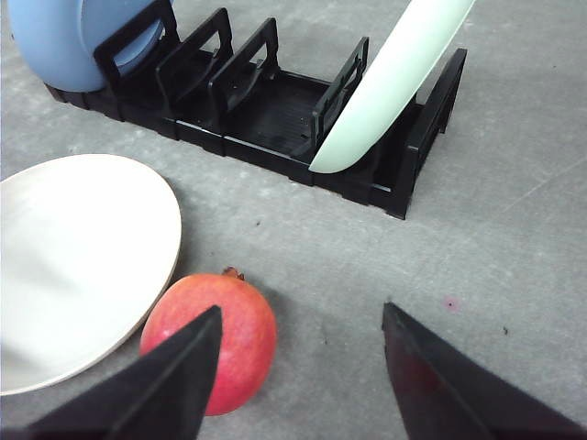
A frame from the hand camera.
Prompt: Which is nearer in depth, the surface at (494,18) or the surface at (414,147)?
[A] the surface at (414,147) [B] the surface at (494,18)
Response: [A] the surface at (414,147)

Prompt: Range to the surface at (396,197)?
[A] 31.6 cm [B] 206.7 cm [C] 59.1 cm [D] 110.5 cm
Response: [A] 31.6 cm

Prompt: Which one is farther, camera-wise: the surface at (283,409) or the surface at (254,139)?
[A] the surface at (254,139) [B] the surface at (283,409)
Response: [A] the surface at (254,139)

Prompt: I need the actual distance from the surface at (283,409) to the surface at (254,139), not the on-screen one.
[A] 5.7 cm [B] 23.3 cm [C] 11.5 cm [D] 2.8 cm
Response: [B] 23.3 cm

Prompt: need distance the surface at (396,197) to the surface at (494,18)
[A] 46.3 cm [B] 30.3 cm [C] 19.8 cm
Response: [B] 30.3 cm

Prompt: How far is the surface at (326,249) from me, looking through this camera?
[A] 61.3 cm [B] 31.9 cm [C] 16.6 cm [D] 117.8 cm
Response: [B] 31.9 cm

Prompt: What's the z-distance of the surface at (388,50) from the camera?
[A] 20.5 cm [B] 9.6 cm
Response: [A] 20.5 cm

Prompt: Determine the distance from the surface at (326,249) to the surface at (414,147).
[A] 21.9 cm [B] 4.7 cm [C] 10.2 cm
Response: [C] 10.2 cm

